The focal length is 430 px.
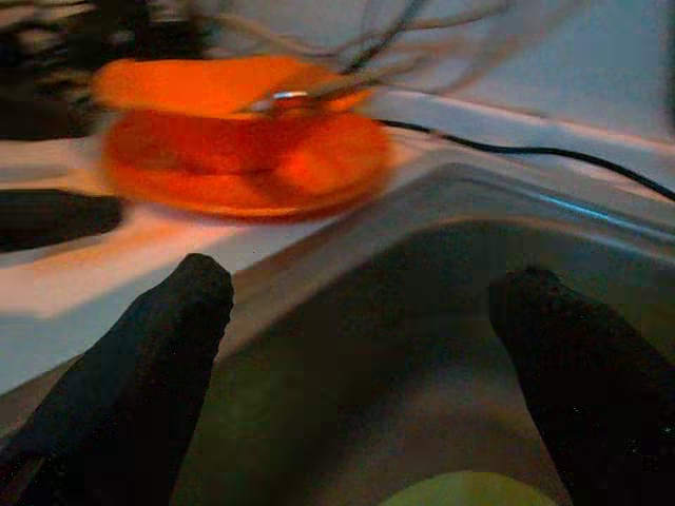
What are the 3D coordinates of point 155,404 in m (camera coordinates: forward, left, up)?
(0.065, 0.028, -0.024)

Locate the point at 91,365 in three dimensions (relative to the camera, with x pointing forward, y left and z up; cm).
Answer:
(6.3, 3.7, -1.8)

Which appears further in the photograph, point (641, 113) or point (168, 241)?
point (641, 113)

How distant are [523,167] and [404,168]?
0.334 ft

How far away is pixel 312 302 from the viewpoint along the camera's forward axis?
0.21 meters

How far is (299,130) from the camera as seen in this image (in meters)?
0.28

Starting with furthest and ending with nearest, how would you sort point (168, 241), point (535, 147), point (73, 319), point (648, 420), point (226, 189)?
point (535, 147), point (226, 189), point (168, 241), point (73, 319), point (648, 420)

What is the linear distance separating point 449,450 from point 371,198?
0.643ft

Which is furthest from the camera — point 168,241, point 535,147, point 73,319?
point 535,147

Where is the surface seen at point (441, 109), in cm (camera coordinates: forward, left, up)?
(40.3, -9.8, 13.1)

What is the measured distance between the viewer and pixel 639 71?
0.30 m

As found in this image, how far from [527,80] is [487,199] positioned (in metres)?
0.12

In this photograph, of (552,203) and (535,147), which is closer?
(552,203)

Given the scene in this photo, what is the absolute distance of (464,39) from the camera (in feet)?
1.20

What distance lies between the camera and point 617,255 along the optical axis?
26.8 cm

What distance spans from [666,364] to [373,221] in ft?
0.70

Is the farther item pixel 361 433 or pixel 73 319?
pixel 361 433

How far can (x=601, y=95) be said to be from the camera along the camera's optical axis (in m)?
0.32

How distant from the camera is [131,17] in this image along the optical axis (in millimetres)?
513

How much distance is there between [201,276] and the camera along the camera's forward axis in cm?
9.0

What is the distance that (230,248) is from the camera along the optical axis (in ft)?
0.77

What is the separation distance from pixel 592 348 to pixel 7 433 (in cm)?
16.3

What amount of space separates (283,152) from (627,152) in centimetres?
26.1
